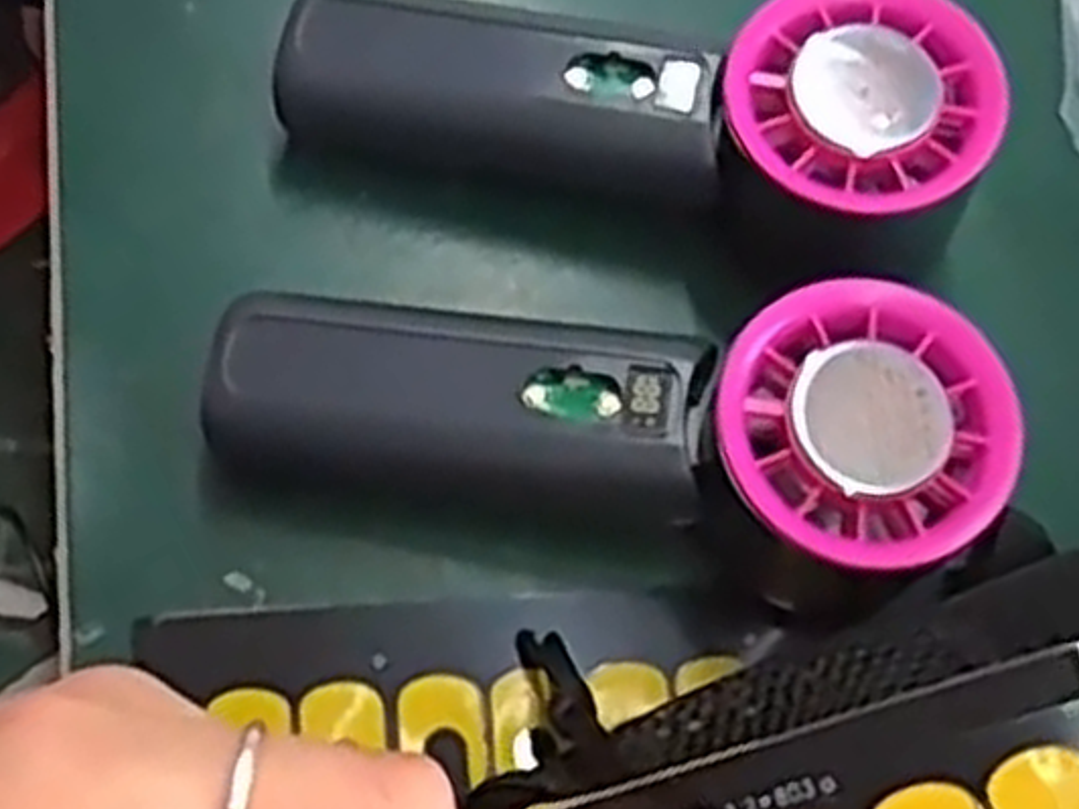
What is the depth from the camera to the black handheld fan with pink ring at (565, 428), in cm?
31.7
